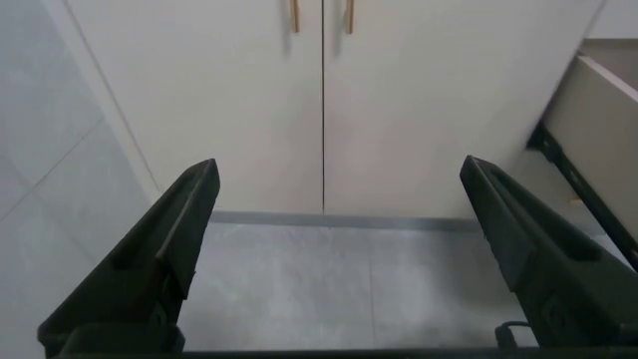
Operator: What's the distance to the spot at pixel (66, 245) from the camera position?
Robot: 556 millimetres.
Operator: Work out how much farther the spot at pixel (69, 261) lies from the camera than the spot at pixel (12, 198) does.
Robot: 102 millimetres.
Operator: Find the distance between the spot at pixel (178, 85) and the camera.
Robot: 561 millimetres.
